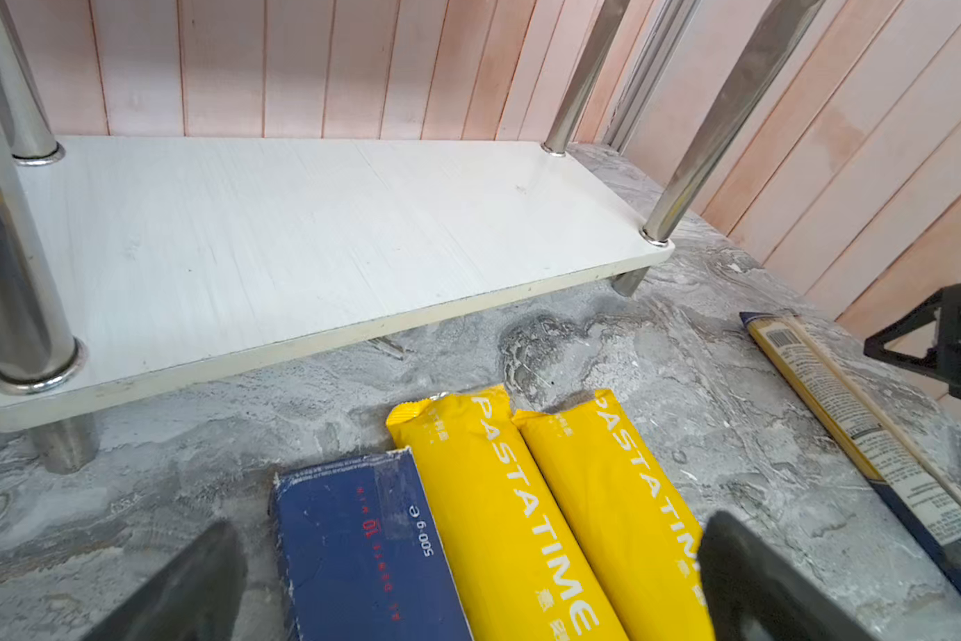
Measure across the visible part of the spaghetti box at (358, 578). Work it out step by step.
True size ≈ 6.8 cm
Opposite edges: (288, 591), (447, 563)
Size in the image = √((447 - 288)² + (591 - 563)²) = 161 px
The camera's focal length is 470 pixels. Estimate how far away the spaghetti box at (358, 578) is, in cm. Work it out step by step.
Depth = focal length · true size / size in the image = 470 · 6.8 / 161 = 19.9 cm
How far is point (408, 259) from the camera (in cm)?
32.0
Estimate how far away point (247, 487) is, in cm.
24.6
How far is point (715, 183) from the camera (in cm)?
77.2
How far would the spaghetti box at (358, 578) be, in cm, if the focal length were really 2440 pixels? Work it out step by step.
Depth = focal length · true size / size in the image = 2440 · 6.8 / 161 = 103.1 cm
